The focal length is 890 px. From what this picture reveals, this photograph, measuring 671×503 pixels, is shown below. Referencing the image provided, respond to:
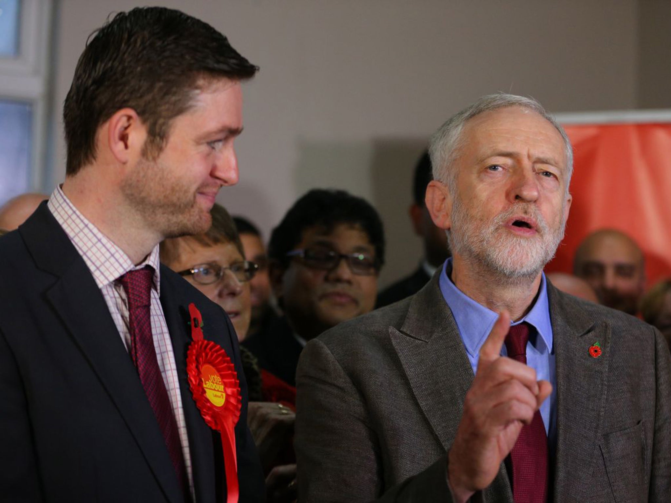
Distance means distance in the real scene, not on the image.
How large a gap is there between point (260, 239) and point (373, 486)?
2.37 m

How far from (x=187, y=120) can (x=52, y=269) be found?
0.38 meters

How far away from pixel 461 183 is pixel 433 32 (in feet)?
11.9

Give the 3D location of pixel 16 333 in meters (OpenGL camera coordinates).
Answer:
(-0.55, -0.14, -1.53)

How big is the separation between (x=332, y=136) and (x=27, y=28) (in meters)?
1.82

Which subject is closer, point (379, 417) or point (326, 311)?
point (379, 417)

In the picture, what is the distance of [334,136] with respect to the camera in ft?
17.7

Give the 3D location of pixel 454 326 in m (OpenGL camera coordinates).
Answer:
(0.28, -0.18, -2.08)

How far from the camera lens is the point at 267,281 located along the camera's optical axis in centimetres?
431

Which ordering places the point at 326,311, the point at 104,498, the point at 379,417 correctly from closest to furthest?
the point at 104,498
the point at 379,417
the point at 326,311

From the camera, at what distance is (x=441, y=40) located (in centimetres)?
563

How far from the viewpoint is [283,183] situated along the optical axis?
5254 millimetres

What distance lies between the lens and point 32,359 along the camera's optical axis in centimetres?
152

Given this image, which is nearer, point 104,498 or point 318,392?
point 104,498

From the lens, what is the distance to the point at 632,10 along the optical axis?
600cm

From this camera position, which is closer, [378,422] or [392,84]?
[378,422]

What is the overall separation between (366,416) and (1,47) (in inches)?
145

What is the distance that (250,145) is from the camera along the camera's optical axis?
5172mm

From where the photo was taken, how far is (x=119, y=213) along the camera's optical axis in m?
1.69

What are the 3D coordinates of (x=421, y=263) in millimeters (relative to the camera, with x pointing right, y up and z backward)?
(443, -63, -4586)

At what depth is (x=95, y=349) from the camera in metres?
1.59

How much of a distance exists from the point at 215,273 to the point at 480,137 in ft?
3.27

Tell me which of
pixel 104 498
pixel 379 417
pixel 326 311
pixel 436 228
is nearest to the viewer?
pixel 104 498
